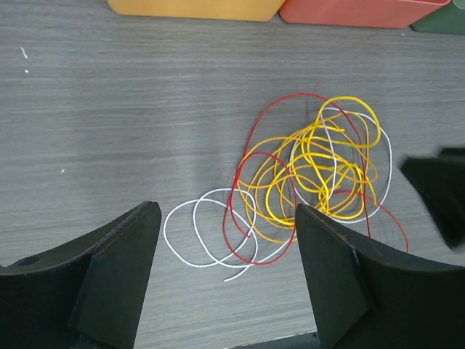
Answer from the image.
| the yellow bin at [262, 11] distance from fingertips (millimetres) | 247 |
| the green bin at [447, 19] forward offset from fingertips along the approach axis (millimetres) | 278 |
| fingertip-to-orange bin at [378, 14] distance (millimetres) | 314 |
| the green bin at [447, 19] left/right of gripper | right |
